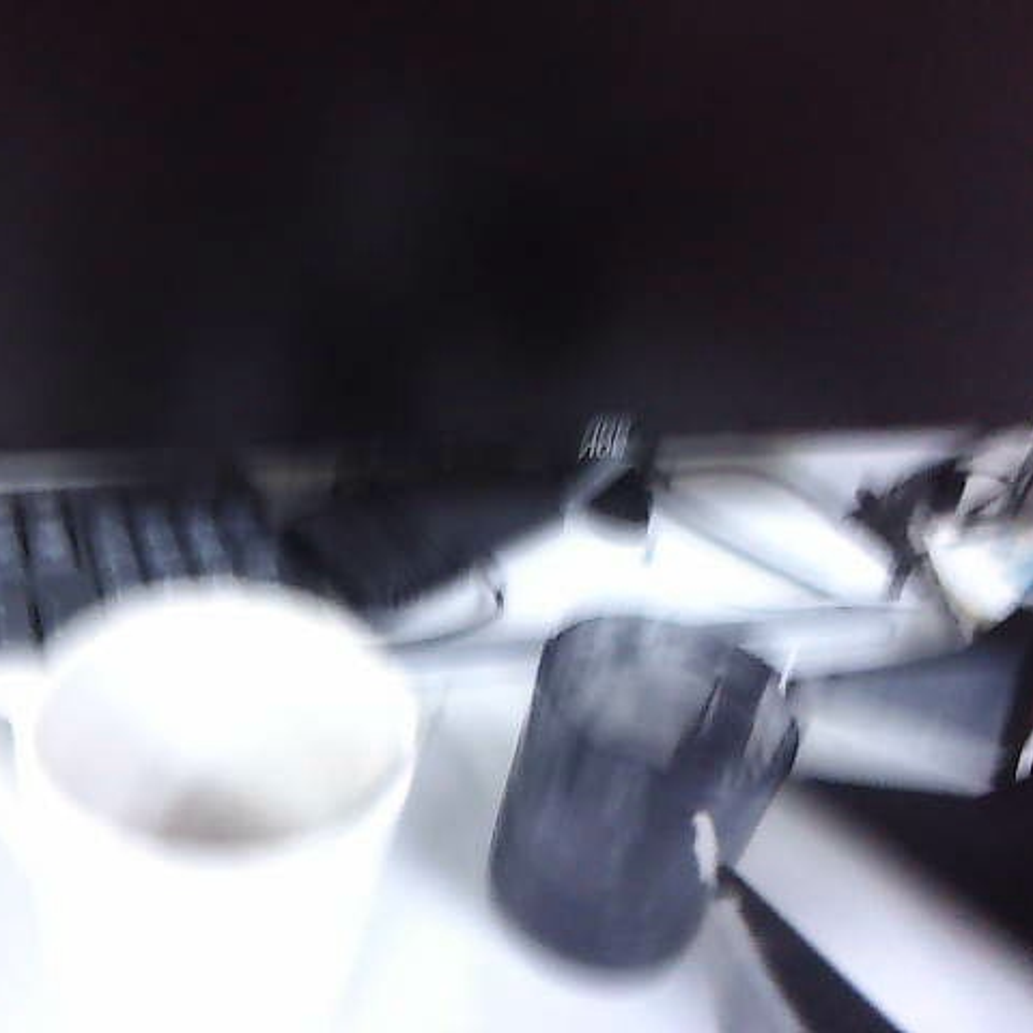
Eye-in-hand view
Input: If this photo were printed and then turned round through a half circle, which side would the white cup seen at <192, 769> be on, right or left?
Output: right
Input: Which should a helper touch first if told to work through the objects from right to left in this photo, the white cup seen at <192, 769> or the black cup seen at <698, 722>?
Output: the black cup
